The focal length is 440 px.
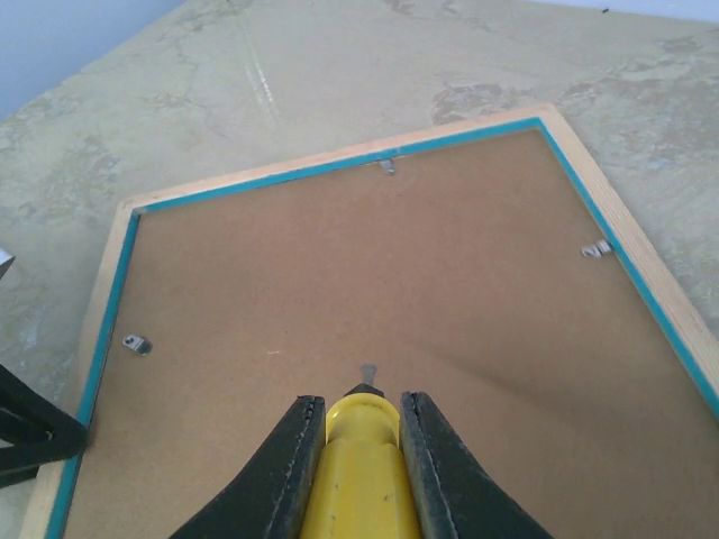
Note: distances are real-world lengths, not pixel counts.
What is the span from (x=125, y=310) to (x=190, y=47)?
1.228ft

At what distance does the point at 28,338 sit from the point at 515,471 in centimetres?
31.8

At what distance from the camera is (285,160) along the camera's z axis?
0.36 metres

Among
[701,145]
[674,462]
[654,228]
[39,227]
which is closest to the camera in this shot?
[674,462]

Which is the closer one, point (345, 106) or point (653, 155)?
point (653, 155)

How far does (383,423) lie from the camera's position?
0.09 metres

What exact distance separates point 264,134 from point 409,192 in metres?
0.16

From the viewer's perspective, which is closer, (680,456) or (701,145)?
(680,456)

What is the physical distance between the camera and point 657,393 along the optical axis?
20.5cm

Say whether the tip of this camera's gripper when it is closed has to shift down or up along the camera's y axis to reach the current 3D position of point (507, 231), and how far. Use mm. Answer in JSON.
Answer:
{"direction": "up", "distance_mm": 55}

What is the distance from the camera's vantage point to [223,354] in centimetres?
25.7

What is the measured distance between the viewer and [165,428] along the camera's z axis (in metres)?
0.23

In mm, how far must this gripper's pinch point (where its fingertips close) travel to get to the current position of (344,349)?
149

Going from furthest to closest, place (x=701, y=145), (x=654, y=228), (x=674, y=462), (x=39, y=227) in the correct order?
(x=39, y=227) → (x=701, y=145) → (x=654, y=228) → (x=674, y=462)

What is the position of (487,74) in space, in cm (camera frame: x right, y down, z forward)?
(11.2, -16.9, 38.4)

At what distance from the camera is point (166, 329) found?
0.913 feet

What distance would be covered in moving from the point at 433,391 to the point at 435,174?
16.1 centimetres

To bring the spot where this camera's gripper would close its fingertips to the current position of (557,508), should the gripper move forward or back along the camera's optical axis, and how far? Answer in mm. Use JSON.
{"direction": "forward", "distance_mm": 90}

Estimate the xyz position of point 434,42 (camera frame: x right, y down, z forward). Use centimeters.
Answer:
(7.3, -22.2, 43.1)

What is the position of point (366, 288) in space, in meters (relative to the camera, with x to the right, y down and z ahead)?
(0.004, 0.013, 0.266)

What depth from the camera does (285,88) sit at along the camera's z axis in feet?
1.41

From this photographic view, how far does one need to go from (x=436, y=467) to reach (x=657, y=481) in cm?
18.0

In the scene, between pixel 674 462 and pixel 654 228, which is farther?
pixel 654 228

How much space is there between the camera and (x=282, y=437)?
0.232 feet

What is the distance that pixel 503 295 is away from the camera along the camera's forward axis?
0.25 metres

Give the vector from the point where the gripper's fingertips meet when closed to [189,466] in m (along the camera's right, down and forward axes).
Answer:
(-0.087, 0.067, 0.124)

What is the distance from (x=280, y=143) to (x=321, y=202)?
0.307ft
